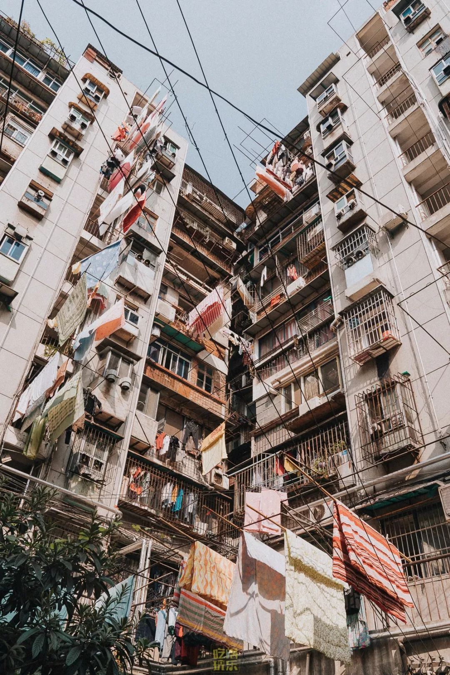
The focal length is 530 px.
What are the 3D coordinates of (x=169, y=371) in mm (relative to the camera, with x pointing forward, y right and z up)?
(21875, -2273, -1381)

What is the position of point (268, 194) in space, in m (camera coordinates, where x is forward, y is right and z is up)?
(28.00, 2.32, 7.54)

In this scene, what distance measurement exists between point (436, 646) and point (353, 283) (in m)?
11.3

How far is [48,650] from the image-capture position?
7.40 m

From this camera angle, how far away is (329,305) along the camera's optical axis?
20.7 metres

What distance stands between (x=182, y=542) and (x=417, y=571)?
9075mm

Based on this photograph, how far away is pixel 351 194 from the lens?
21.3 meters

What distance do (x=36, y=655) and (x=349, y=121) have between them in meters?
23.8

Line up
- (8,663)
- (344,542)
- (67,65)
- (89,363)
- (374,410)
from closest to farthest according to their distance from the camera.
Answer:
(8,663), (344,542), (374,410), (89,363), (67,65)

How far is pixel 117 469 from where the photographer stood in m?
16.9

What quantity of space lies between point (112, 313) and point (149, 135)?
11400 millimetres

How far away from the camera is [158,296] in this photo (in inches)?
921

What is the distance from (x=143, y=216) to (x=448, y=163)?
43.1 feet

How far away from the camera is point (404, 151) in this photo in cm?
2098

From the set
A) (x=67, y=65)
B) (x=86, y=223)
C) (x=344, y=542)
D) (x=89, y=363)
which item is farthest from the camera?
(x=67, y=65)

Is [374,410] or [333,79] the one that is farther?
[333,79]

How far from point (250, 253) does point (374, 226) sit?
11.0m

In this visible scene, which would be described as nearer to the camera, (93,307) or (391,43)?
(93,307)

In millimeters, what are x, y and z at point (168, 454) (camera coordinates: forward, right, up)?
(19531, -2060, -4296)

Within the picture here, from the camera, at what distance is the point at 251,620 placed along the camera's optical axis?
9641 mm

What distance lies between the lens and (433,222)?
17203 mm

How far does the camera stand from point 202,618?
1175 cm

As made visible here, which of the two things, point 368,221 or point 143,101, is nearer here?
point 368,221
